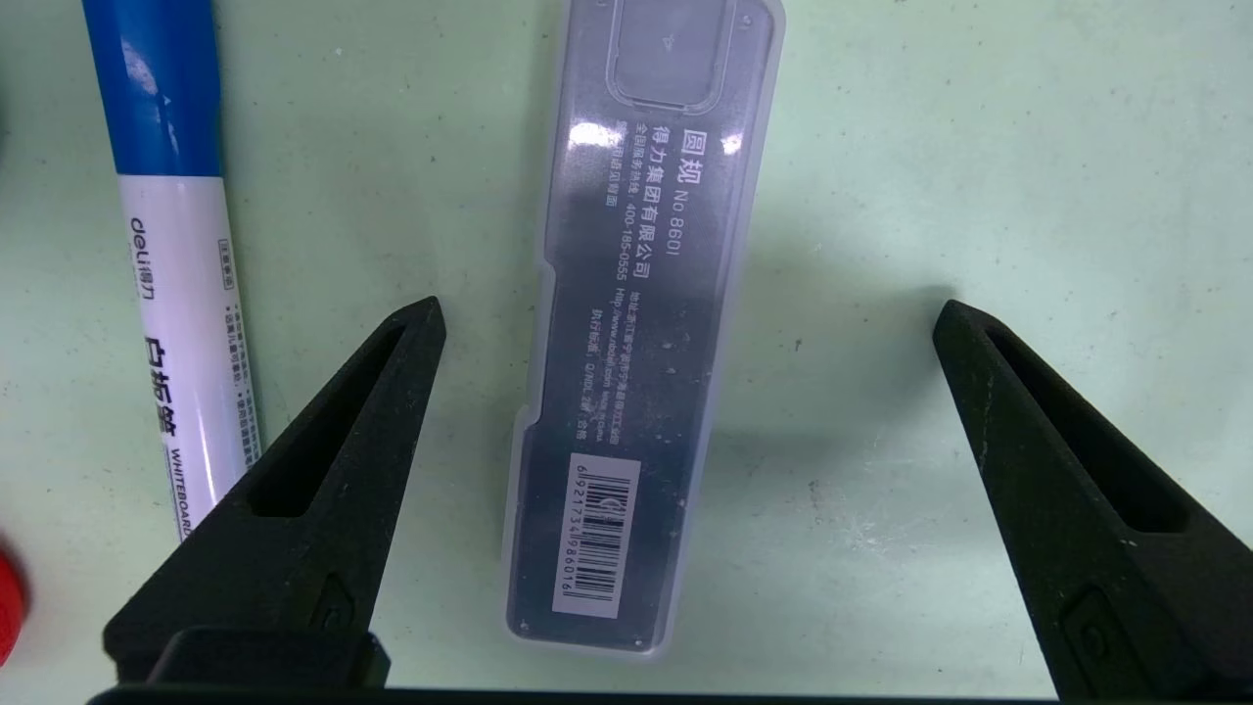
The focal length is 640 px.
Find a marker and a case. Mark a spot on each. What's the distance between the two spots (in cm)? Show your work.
Marker: pixel (180, 293), depth: about 10.8 cm
Case: pixel (635, 392), depth: about 11.1 cm
Gap in the image plane: about 8.0 cm
Depth gap = 11.1 - 10.8 = 0.3 cm
Straight-line distance = sqrt(gap in the image plane^2 + depth gap^2) = sqrt(8.0^2 + 0.3^2) = 8.0 cm
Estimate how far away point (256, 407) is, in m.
0.128
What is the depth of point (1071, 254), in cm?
11.5
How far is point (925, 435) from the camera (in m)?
0.125
